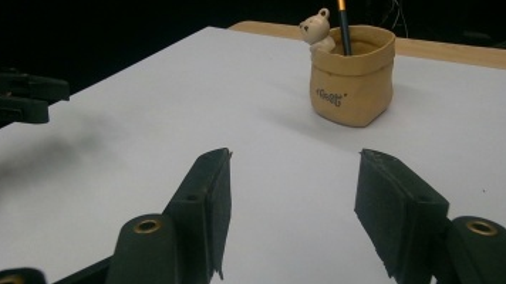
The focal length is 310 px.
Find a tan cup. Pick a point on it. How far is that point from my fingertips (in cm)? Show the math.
Where the fingertips would meet: pixel (292, 179), depth: about 11.2 cm
Tan cup: pixel (351, 80), depth: about 28.0 cm
Forward = object depth - fingertip depth = 28.0 - 11.2 = 16.8 cm
Right of the fingertips: about 6.7 cm
Down from the fingertips: about -8.0 cm
Distance = sqrt(forward^2 + right^2 + down^2) = sqrt(16.8^2 + 6.7^2 + (-8.0)^2) = 19.8 cm
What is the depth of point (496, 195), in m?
0.225
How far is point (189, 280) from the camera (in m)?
0.077
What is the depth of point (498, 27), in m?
1.679
